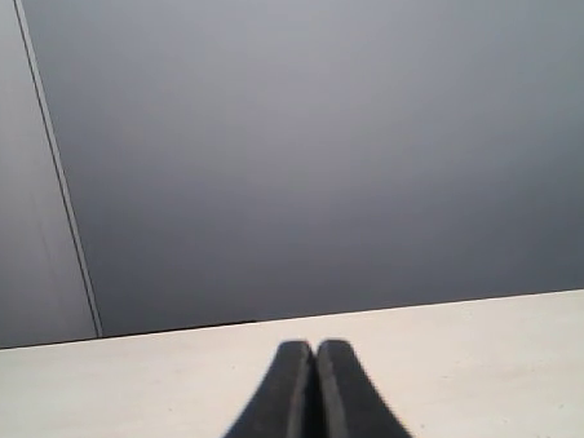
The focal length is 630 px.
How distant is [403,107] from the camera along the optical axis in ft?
3.341

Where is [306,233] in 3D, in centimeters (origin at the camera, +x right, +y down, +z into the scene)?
(2.6, 2.5, 110.7)

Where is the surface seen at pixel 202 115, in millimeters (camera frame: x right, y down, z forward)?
(-143, -165, 1017)

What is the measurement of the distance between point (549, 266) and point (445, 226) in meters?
0.215

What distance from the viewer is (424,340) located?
80.3cm

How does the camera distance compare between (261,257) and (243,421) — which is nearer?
(243,421)

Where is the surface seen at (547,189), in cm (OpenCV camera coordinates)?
(43.7, -5.1, 108.4)

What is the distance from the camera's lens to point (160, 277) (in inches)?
44.69

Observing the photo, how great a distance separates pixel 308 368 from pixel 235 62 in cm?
92.6

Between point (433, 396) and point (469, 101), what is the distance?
0.513 meters

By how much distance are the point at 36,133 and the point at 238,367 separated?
51.4cm

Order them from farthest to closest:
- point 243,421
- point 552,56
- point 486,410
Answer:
point 552,56 > point 486,410 > point 243,421

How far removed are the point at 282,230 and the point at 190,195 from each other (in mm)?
168

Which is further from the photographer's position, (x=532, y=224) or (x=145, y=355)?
(x=532, y=224)

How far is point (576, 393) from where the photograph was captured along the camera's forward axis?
68.2cm

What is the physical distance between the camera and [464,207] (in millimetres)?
1093

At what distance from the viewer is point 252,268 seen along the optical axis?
1.133 m

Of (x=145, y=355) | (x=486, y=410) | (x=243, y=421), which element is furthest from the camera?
(x=145, y=355)

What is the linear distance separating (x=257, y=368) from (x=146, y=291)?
42.5cm

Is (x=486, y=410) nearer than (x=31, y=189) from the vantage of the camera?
Yes

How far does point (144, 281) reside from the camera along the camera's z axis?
1.137 metres

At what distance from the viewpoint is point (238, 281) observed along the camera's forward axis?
3.749 feet

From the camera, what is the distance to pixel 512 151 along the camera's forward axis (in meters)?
1.055
